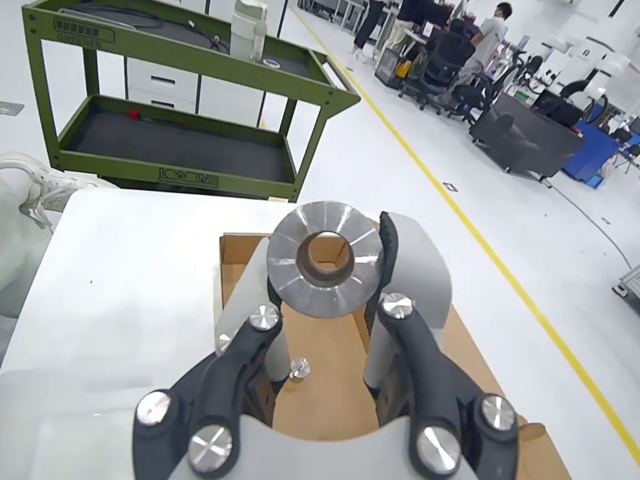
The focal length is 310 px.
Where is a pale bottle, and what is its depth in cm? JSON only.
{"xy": [248, 27], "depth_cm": 71.1}
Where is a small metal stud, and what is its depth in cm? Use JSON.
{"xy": [299, 367], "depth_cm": 37.2}
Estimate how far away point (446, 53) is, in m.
3.617
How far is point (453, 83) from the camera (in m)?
4.017
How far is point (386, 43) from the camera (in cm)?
422.5
